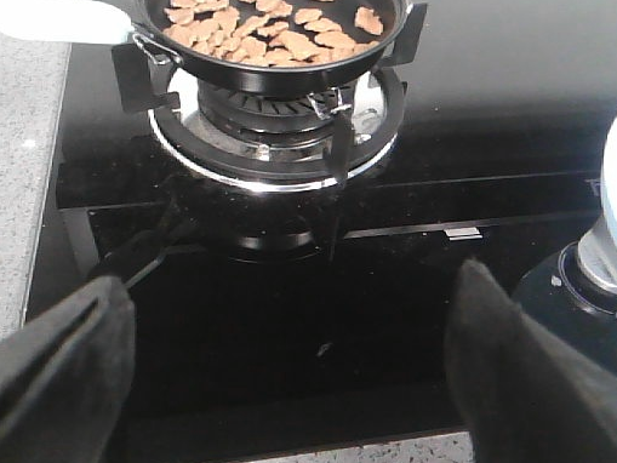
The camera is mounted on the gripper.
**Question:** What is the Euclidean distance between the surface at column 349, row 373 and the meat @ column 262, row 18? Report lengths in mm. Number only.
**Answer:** 219

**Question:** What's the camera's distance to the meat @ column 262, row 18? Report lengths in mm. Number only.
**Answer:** 365

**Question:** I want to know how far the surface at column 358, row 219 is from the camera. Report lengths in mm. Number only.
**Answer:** 361

